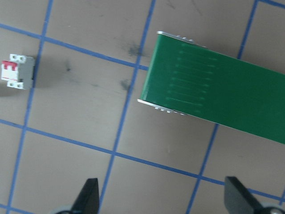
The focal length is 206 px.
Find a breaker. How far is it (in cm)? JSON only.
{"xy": [17, 72], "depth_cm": 46.1}
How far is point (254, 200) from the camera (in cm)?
11.3
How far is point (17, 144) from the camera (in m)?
0.548
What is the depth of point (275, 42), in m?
0.514
